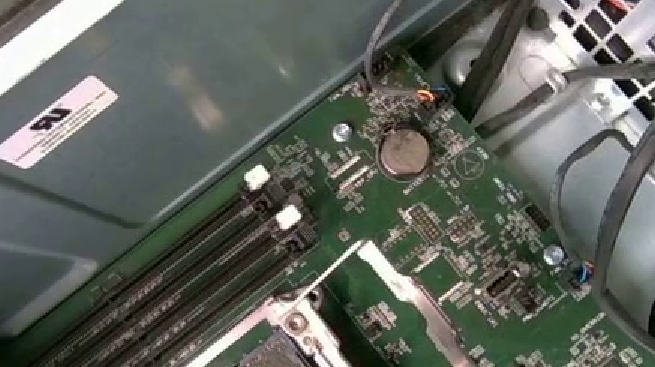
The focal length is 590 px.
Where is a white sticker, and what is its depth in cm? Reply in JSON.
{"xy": [68, 116], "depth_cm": 14.3}
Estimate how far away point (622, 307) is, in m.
0.23
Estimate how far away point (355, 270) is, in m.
0.24
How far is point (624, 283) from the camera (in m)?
0.25
